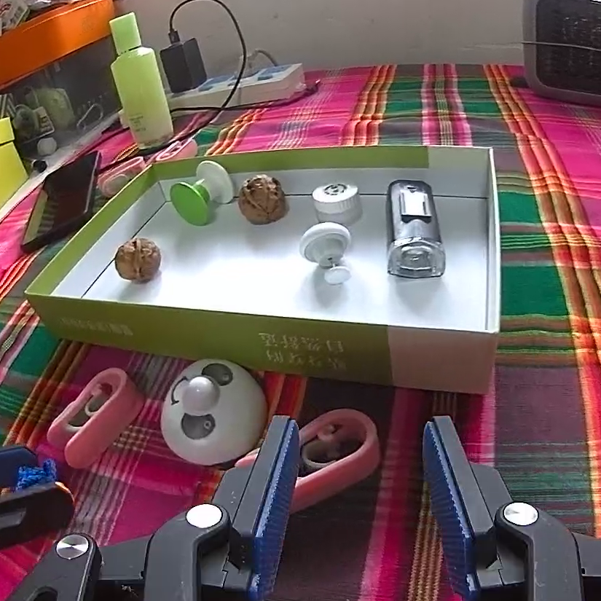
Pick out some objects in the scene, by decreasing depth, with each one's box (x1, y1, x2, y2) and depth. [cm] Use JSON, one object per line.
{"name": "white power strip", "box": [168, 64, 305, 110], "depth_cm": 45.9}
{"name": "green bottle", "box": [110, 13, 173, 146], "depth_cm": 37.3}
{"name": "black smartphone", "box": [22, 151, 100, 253], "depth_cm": 34.5}
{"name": "green white suction hook", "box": [170, 160, 235, 226], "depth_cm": 26.8}
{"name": "walnut", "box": [238, 174, 288, 225], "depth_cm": 25.6}
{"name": "white round device", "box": [312, 182, 362, 227], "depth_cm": 24.5}
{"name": "green white box lid", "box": [27, 146, 500, 392], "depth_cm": 23.3}
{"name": "walnut", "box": [114, 237, 162, 283], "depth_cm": 23.1}
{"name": "white round device", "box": [299, 222, 351, 285], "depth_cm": 21.9}
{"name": "clear black bottle", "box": [386, 180, 445, 278], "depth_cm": 20.6}
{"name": "white round device", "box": [162, 359, 267, 466], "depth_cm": 15.7}
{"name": "white round knob", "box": [181, 375, 219, 415], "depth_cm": 15.6}

